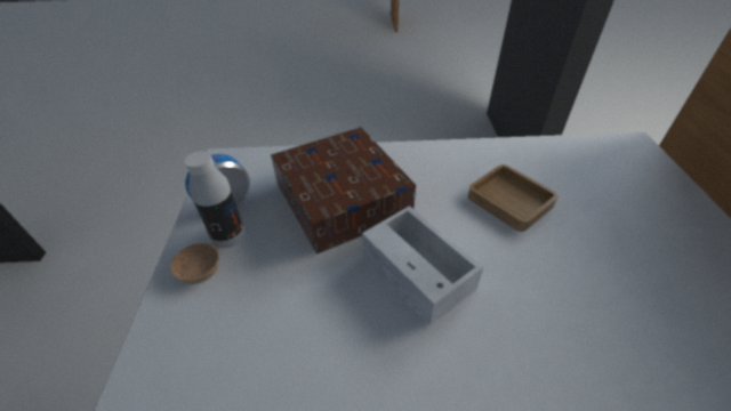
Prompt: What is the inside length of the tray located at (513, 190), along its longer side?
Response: Roughly 9.1 cm

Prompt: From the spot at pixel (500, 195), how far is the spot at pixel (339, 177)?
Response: Roughly 24.7 cm

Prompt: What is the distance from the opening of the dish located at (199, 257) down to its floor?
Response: Roughly 1.4 cm

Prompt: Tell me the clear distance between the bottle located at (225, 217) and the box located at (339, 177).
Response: Roughly 7.3 cm

